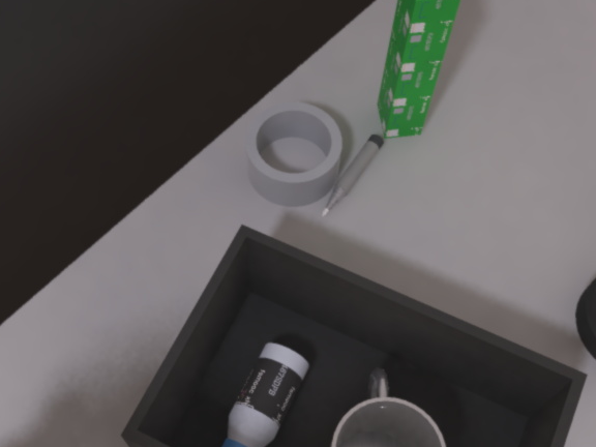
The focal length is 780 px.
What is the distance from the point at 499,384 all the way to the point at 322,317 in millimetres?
168

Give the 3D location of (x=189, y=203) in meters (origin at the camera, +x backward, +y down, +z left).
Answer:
(-0.811, -0.021, 0.112)

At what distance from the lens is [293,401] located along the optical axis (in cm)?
71.2

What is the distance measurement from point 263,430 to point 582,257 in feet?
1.211

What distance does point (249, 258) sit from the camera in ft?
2.277

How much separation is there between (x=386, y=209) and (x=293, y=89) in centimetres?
18.0

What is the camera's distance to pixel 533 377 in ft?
2.090

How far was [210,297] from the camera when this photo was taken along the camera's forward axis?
2.074ft

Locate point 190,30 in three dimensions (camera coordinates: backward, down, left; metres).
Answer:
(-0.882, -0.215, 0.120)

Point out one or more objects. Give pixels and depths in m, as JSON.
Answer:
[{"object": "bottle", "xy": [263, 404], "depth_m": 0.666}, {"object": "box", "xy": [417, 45], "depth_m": 0.727}]

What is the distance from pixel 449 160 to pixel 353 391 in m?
0.277

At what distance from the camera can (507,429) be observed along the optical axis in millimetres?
706

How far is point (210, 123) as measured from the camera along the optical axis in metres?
1.052

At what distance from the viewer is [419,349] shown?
693mm

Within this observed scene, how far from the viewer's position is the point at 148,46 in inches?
32.97
